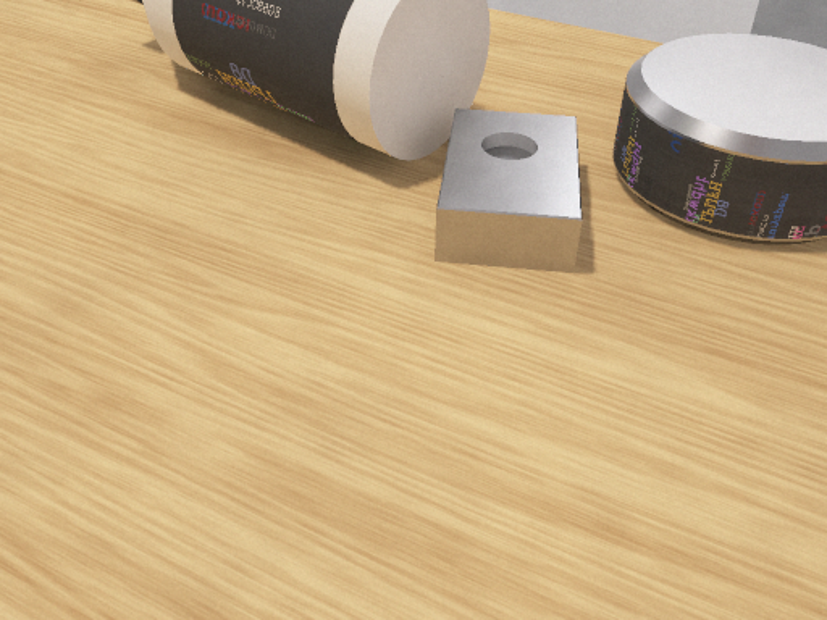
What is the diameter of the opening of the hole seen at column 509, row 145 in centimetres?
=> 1.8 centimetres
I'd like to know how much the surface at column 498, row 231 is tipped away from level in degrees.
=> 90°
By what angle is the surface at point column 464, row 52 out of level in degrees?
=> 90°
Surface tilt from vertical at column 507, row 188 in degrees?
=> 90°
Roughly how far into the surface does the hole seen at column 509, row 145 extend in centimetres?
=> 0.5 centimetres
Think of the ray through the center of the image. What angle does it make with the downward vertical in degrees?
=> 50°
